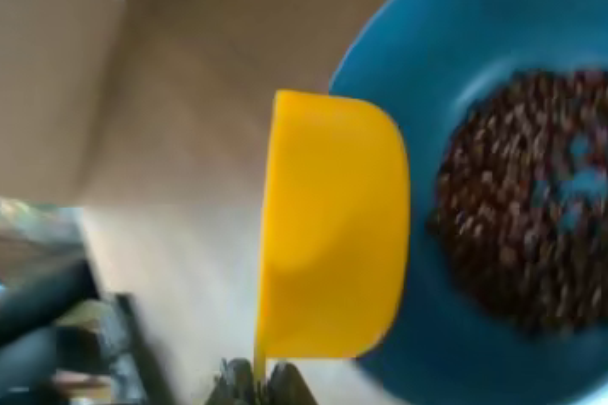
Given the yellow scoop and the blue bowl, the farther one from the lens is the blue bowl.
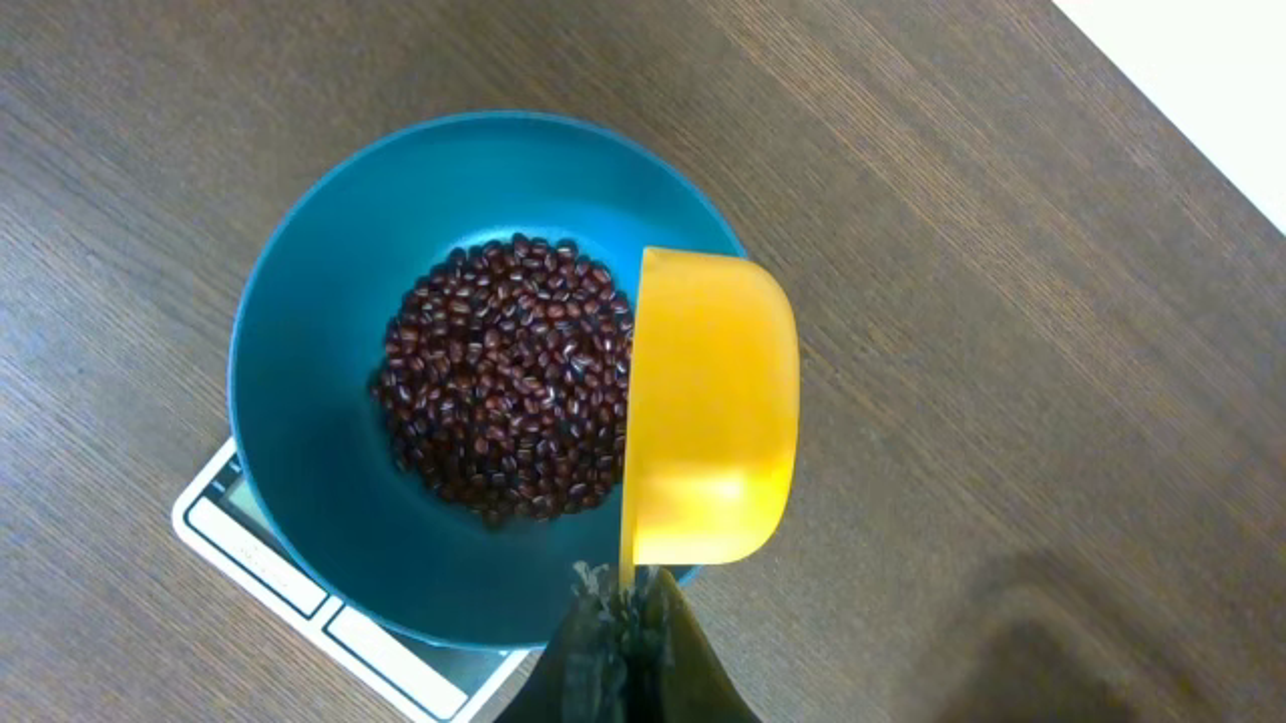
Given the yellow scoop and the blue bowl, the farther one from the lens is the blue bowl.
